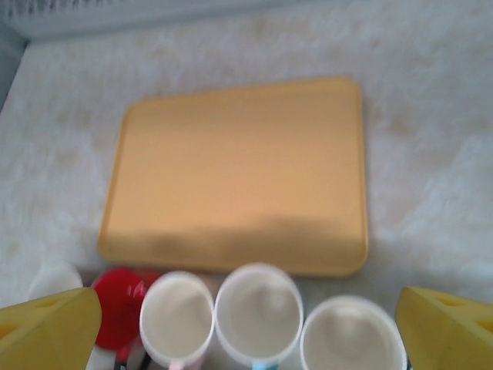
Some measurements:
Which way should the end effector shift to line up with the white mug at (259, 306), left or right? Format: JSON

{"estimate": "right"}

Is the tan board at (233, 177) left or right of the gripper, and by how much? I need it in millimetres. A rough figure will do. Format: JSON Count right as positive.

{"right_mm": -18}

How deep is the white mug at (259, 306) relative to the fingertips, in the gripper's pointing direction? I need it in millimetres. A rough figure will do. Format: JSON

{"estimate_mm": 198}

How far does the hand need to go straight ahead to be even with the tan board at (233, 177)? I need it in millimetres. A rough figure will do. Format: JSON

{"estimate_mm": 328}

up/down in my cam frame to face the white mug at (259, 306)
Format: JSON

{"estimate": "down"}

